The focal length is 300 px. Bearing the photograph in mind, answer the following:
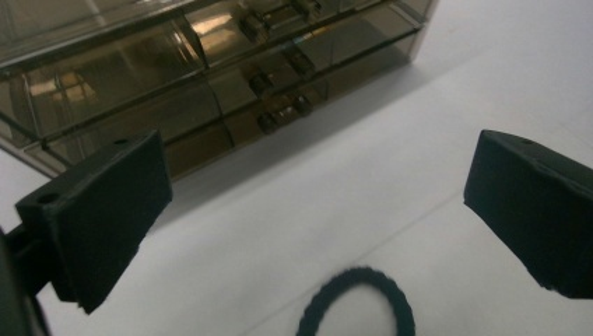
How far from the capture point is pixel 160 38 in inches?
4.86

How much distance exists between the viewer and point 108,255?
0.07 meters

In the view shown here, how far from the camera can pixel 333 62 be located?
0.18m

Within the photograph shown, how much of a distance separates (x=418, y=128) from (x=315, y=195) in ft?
0.29

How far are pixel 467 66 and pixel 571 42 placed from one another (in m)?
0.10

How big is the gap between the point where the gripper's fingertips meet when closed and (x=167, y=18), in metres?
0.08

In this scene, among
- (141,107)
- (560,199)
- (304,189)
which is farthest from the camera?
(304,189)

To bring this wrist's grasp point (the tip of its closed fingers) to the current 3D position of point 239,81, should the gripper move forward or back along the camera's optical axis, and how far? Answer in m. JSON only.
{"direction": "forward", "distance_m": 0.049}

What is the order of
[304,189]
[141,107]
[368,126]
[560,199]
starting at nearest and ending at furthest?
[560,199]
[141,107]
[304,189]
[368,126]

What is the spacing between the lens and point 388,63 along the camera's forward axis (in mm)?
217

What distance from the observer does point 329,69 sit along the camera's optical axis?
186 millimetres

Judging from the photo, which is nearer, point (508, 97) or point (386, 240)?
point (386, 240)

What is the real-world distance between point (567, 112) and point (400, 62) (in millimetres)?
121

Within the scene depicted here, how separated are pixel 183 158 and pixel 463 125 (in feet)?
0.61

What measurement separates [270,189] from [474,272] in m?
0.12

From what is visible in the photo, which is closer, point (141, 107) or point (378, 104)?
point (141, 107)

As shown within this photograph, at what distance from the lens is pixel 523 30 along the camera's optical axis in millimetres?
253

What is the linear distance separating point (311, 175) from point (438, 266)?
8.8 cm

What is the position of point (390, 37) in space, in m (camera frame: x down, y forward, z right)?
(-0.084, 0.194, 0.060)

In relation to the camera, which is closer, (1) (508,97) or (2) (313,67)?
(2) (313,67)

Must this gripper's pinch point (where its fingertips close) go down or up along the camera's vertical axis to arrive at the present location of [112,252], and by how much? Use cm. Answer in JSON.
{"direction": "down", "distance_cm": 2.3}

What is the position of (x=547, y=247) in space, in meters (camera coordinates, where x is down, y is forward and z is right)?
(0.018, 0.067, 0.056)

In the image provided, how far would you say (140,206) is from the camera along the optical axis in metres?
0.08

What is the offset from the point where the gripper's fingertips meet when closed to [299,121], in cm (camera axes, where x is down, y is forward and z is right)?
(-2.8, 10.2, -0.2)

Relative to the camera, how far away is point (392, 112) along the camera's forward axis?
213 mm

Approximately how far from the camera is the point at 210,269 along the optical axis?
16.4cm

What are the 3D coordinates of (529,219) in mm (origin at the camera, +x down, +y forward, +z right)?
(12, 71, 55)
